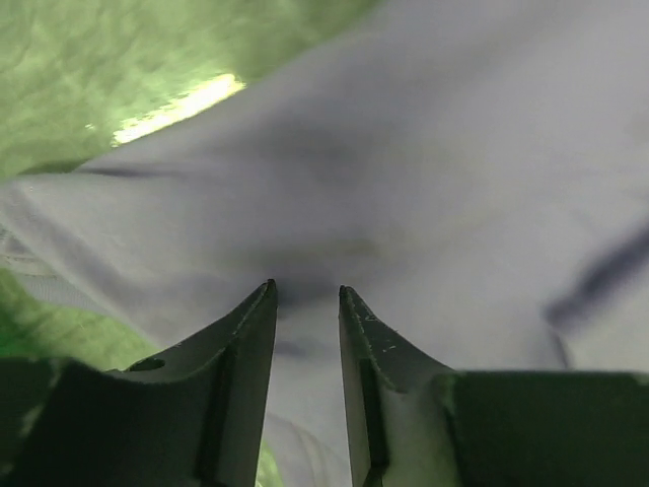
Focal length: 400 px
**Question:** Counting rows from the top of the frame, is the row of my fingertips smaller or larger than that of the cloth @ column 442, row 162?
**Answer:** larger

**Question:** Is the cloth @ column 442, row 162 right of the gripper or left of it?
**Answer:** right

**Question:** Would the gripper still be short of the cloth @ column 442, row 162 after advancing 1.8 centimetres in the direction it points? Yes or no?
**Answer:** yes

